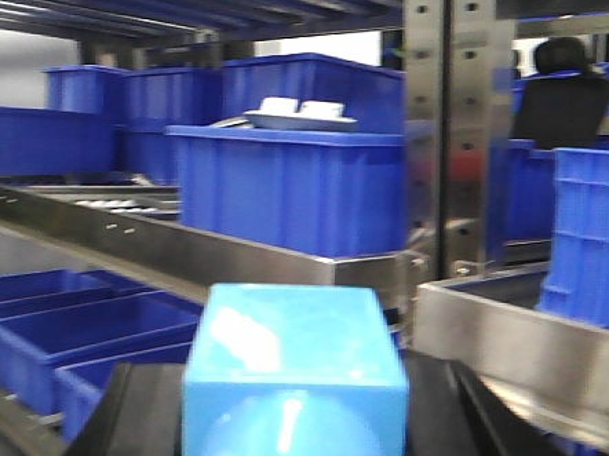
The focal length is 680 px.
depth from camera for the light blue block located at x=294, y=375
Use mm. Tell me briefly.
93 millimetres.

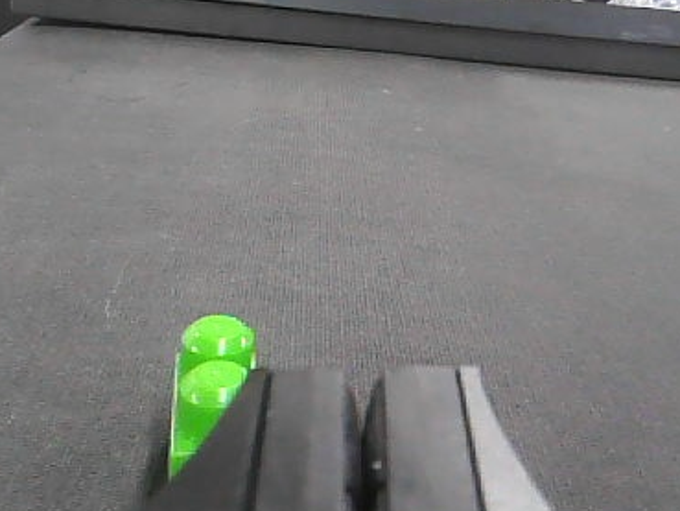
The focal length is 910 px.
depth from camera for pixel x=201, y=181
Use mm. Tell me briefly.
618 millimetres.

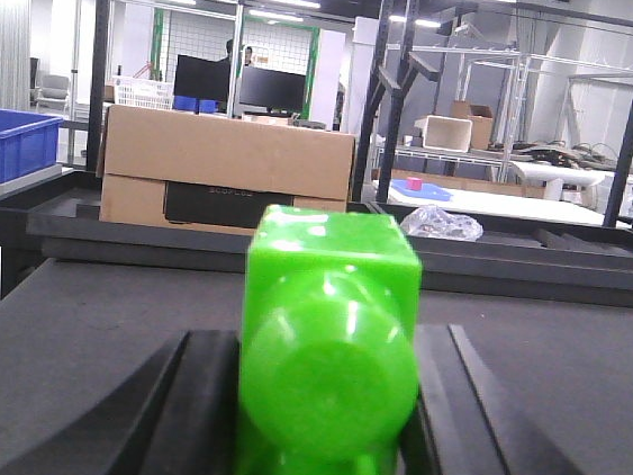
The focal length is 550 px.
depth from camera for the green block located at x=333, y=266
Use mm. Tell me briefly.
98 millimetres.

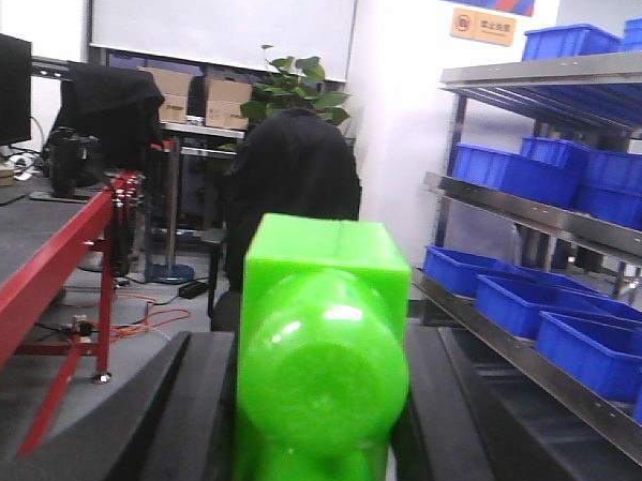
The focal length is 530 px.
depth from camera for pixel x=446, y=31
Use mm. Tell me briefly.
2676 millimetres.

